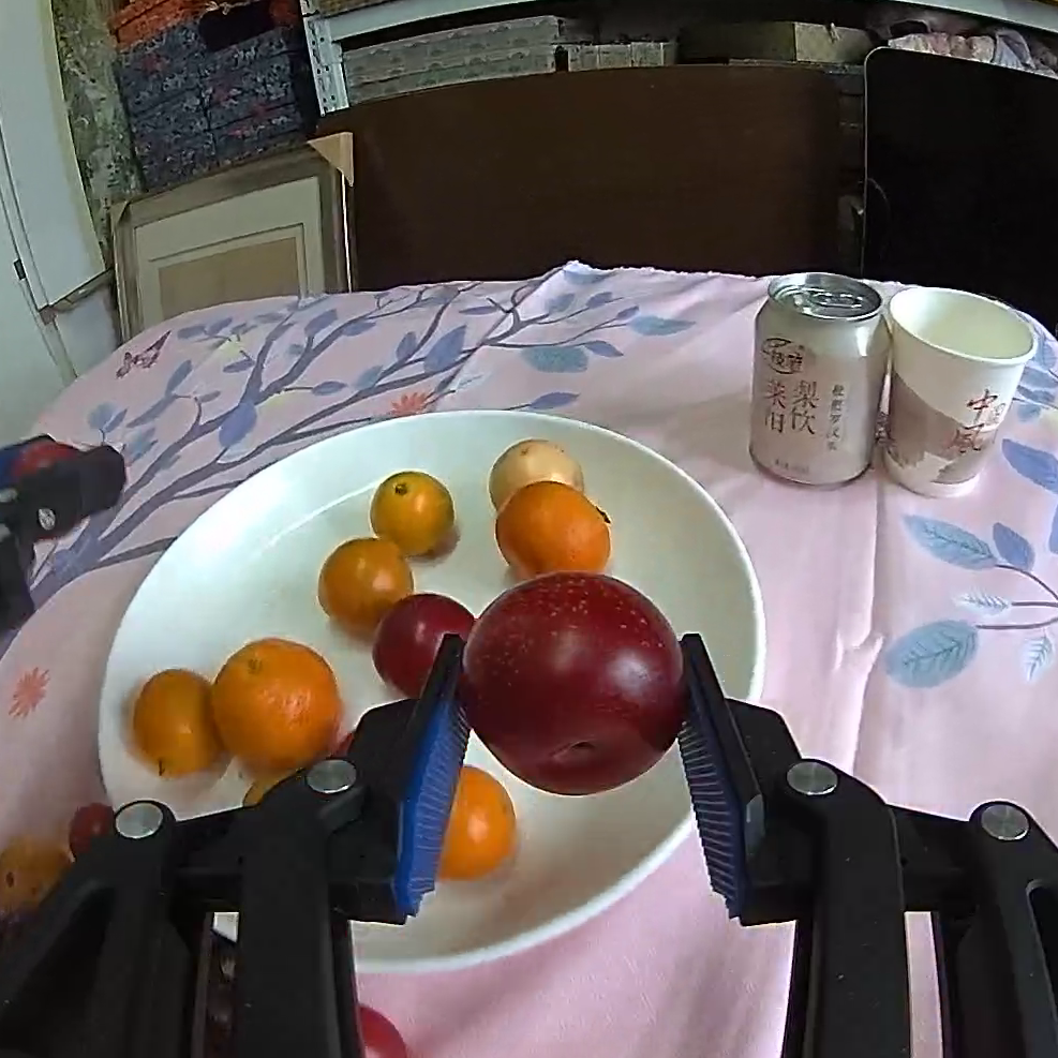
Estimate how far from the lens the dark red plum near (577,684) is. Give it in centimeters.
roughly 9.7 cm

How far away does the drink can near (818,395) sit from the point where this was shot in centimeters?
roughly 27.6 cm

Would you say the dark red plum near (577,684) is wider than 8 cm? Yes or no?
no

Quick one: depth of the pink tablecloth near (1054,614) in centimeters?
roughly 21.6 cm

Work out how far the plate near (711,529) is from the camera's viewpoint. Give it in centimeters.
roughly 24.9 cm

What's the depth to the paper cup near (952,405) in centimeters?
roughly 25.3 cm

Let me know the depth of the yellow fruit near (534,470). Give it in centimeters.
roughly 27.6 cm

